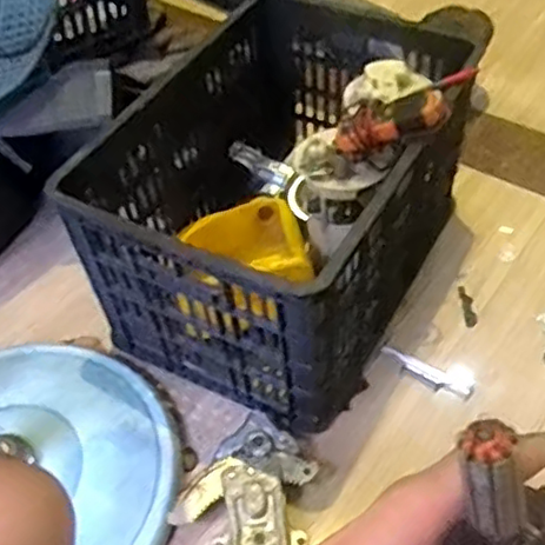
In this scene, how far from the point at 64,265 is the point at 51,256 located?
0.028 metres

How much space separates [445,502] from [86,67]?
86.1cm

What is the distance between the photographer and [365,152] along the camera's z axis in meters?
0.836

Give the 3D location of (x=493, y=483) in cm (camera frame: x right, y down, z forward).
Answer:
(7.5, 7.2, 24.3)

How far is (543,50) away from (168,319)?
952 mm

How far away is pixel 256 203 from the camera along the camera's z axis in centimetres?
104.8

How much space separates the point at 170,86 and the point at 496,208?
520 mm

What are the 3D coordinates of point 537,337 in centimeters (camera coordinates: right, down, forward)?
(34.9, 8.5, 94.4)

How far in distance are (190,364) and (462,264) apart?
0.412m

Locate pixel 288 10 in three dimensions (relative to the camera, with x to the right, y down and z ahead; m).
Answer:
(0.024, -0.370, 1.045)

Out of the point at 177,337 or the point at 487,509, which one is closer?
the point at 487,509

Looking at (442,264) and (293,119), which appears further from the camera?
(293,119)

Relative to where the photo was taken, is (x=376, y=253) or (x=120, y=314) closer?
(x=376, y=253)

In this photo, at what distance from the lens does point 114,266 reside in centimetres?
83.8

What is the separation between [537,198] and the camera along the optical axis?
111.7cm

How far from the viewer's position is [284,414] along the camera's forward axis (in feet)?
2.904

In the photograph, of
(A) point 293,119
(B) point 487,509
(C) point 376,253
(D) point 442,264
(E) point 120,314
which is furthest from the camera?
(A) point 293,119

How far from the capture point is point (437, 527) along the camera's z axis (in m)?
0.270

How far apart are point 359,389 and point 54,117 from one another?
0.548 meters

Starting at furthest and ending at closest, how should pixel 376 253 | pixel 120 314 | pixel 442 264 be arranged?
pixel 442 264
pixel 120 314
pixel 376 253

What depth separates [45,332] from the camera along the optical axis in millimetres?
1047

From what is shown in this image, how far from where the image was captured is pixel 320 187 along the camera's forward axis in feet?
2.806

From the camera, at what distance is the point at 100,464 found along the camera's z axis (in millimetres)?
835
